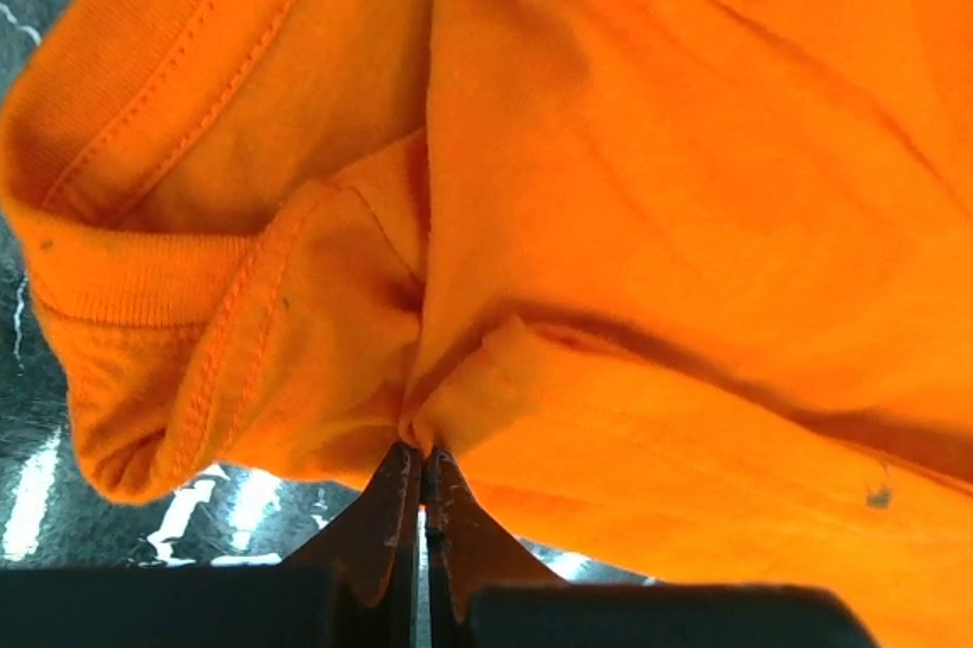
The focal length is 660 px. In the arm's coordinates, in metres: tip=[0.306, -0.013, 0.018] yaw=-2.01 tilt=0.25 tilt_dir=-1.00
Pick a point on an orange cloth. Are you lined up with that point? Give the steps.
Orange cloth: at (618, 234)
Spot straight below the gripper: (424, 457)
Offset right in the picture ≈ 0.035 m
Offset up in the picture ≈ 0.055 m
Picture right, in the arm's axes = (cos(yaw), sin(yaw)) = (cos(-2.01), sin(-2.01)) = (-0.425, -0.905)
Picture up, in the arm's axes = (-sin(yaw), cos(yaw)) = (0.905, -0.425)
Move = offset right × picture right + offset up × picture up = 0.035 × (-0.425, -0.905) + 0.055 × (0.905, -0.425) = (0.035, -0.055) m
Goal = tip + move = (0.306, -0.013) + (0.035, -0.055) = (0.341, -0.068) m
Length of the move = √(0.035² + (-0.055)²) = 0.065 m
Lined up (within 0.02 m)? 0.065 ≥ 0.02, so no
